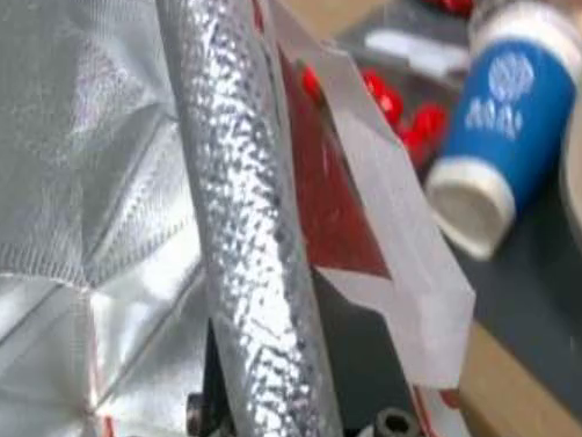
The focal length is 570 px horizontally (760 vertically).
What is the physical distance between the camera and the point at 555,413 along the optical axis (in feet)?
1.008

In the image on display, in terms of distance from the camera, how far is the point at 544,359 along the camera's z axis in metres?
0.330

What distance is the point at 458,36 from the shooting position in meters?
0.571

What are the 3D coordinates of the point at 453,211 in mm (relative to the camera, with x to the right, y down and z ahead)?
(106, -2, 382)

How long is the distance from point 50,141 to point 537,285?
293mm

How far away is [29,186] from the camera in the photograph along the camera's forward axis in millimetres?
236

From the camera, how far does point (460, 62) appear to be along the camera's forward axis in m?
0.535

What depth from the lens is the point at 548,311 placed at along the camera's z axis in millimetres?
350

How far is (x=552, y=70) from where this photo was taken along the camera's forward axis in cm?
38.3

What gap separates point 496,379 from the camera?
32.9 cm

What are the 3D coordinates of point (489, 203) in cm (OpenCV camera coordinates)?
(12.0, -0.6, 35.6)

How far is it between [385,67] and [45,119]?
380 mm

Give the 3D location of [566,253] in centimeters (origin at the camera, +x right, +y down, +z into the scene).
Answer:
(17.4, 1.8, 37.4)

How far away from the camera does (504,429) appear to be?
1.011 ft
